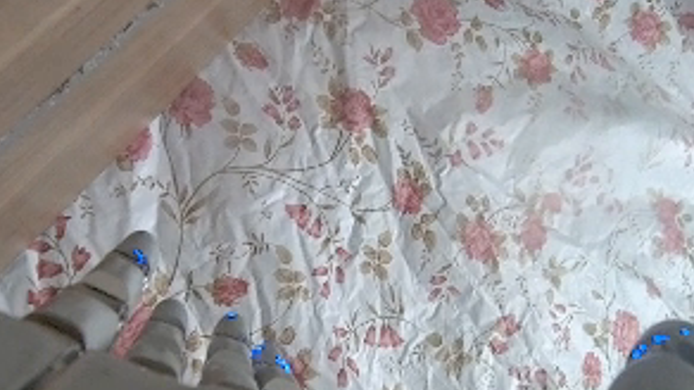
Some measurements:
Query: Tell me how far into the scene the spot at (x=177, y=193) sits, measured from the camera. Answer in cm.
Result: The spot at (x=177, y=193) sits about 61.9 centimetres away.
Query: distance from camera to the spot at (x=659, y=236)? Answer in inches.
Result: 36.7 inches or so.
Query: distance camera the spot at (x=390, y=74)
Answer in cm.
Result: 75.6 centimetres, roughly.
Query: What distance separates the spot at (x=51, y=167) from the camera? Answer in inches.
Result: Approximately 16.6 inches.
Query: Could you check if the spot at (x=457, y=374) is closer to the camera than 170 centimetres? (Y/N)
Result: Y
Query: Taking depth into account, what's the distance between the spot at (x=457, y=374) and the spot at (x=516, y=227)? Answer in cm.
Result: The distance is about 21.5 centimetres.
